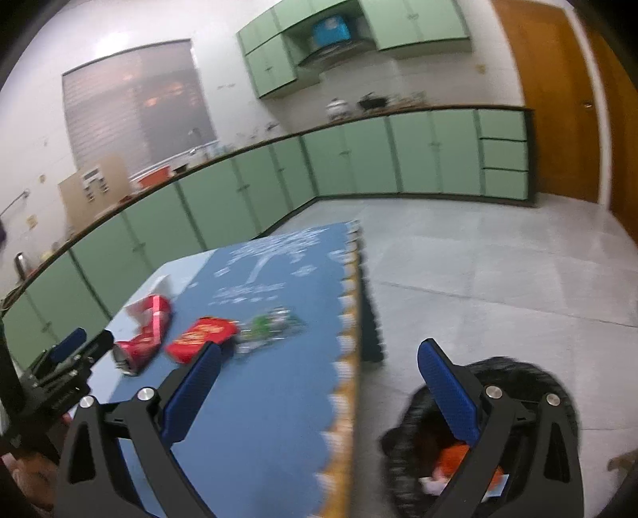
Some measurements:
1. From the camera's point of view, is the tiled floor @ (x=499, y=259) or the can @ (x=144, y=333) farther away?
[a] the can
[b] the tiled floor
b
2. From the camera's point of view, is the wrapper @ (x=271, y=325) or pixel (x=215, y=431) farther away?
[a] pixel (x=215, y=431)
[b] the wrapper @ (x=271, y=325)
b
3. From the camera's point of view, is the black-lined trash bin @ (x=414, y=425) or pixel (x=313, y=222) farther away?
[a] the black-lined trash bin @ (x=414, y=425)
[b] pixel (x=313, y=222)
b
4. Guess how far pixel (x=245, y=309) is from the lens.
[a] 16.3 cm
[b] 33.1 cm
b
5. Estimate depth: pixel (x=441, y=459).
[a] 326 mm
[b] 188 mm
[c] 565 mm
a
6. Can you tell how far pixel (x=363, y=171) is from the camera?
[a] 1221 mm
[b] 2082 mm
b
